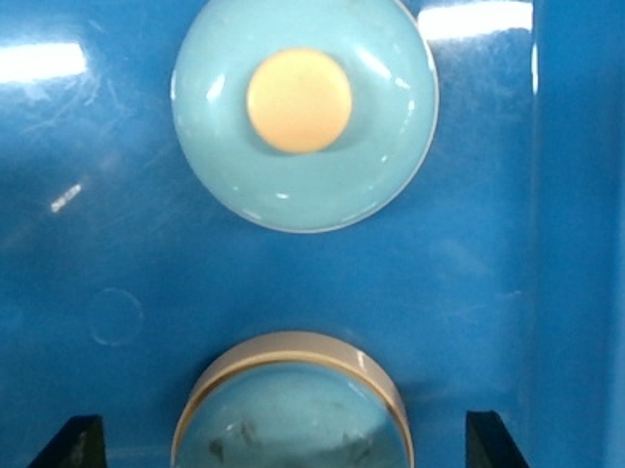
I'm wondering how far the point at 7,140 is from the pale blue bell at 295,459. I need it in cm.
10.8
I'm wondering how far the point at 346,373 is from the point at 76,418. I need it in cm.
6.5
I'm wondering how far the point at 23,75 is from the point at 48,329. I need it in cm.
6.8
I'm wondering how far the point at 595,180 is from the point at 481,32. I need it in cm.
4.6
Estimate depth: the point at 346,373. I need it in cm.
15.3
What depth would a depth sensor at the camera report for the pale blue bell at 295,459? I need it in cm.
13.7
